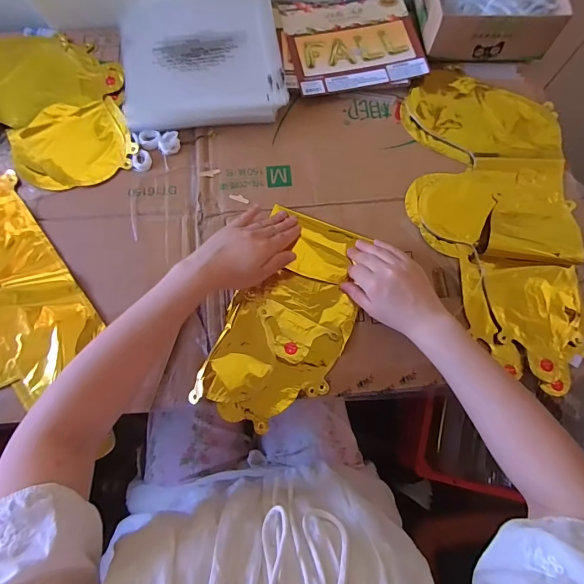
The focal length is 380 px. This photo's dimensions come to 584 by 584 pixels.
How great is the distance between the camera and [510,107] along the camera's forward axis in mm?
555

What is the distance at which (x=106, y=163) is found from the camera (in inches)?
20.22

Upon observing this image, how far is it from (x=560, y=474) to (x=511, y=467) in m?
0.040

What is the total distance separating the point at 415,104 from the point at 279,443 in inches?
21.57

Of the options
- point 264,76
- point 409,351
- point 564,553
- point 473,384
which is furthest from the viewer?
point 264,76

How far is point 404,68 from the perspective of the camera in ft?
1.831

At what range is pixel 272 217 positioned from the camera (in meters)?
0.491

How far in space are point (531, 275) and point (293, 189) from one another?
32.6 cm

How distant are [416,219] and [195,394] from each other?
0.359 metres

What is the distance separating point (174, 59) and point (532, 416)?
0.632 metres

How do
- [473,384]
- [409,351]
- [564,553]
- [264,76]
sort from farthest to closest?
[264,76] > [409,351] > [473,384] > [564,553]

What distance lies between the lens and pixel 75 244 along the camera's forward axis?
489 mm

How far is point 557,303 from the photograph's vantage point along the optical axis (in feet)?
1.592

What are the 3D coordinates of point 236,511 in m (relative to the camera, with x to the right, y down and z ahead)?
(-0.050, 0.198, 0.344)

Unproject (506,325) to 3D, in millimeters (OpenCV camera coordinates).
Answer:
(265, 42, 469)

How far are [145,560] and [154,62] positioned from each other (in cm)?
59.3

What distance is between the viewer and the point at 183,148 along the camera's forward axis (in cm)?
53.1

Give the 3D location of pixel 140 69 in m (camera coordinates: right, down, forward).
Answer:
(-0.215, -0.315, 0.538)

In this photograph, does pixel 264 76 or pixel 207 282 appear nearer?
pixel 207 282

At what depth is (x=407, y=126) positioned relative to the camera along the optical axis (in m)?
0.548

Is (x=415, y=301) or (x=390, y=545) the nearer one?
(x=390, y=545)

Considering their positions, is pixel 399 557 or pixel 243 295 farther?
pixel 243 295

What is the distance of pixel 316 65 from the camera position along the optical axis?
22.01 inches
